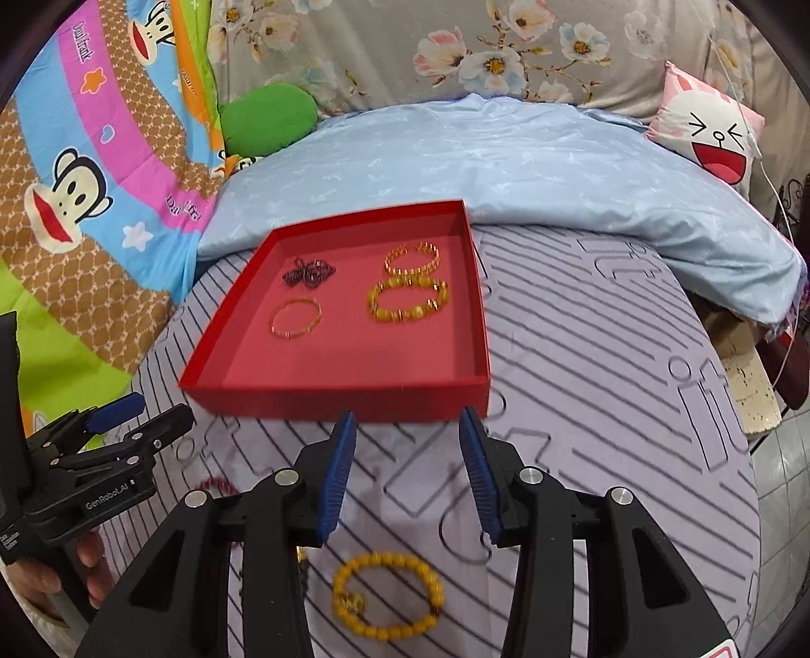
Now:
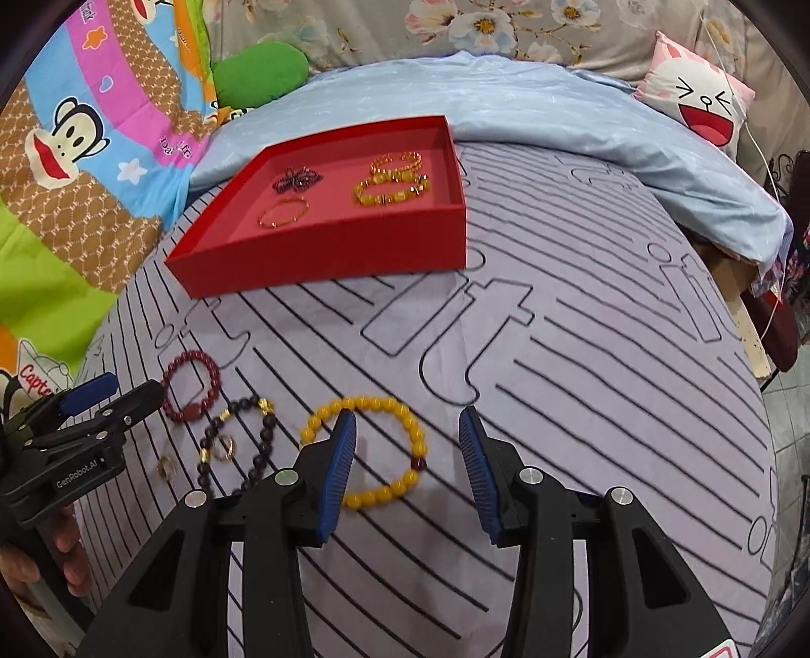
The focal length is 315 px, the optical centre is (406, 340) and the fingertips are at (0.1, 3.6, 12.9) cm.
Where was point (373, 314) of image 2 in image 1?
[395, 470]
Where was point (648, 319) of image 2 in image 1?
[659, 460]
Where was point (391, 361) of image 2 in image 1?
[413, 521]
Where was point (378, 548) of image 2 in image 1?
out of view
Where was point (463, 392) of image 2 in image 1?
[479, 551]
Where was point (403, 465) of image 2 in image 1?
[423, 609]
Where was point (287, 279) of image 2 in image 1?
[307, 416]
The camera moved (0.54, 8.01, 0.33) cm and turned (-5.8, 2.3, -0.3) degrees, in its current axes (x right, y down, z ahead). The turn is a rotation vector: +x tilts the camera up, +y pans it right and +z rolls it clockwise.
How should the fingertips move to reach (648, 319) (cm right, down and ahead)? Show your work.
Match in image 1: (659, 460)
Lens distortion: too large to triangulate
Depth ≈ 16.4 cm
Right of the camera ≈ 16.2 cm
Down from the camera ≈ -1.4 cm
Offset = (right, down, depth) - fingertips = (16.2, -1.4, 16.4) - (0.1, 3.6, 12.9) = (16.1, -5.0, 3.5) cm
Between the fingers? no
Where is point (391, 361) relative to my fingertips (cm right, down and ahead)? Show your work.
Match in image 1: (413, 521)
Lens distortion: too large to triangulate
Depth ≈ 17.5 cm
Right of the camera = (x - centre x) · depth / focal length = (391 - 406) · 17.5 / 315 = -0.8 cm
Down from the camera = (y - centre y) · depth / focal length = (361 - 340) · 17.5 / 315 = 1.2 cm
Offset = (right, down, depth) - fingertips = (-0.8, 1.2, 17.5) - (0.1, 3.6, 12.9) = (-0.9, -2.4, 4.6) cm
Between the fingers? no
